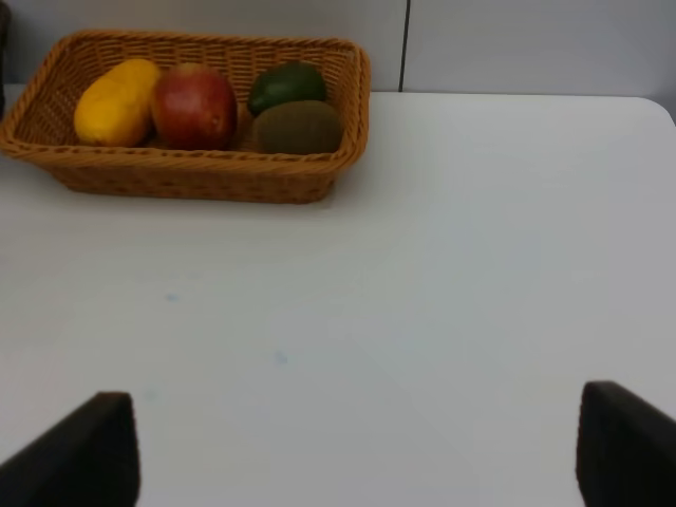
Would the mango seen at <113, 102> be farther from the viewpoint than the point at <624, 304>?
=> yes
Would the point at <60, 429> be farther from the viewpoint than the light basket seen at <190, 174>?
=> no
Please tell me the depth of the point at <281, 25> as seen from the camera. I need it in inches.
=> The point at <281, 25> sits about 25.0 inches away.
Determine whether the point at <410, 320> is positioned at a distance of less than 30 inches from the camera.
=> yes
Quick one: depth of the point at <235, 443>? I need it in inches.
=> 15.7 inches or so.
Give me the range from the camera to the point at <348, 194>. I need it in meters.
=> About 0.563 meters from the camera.
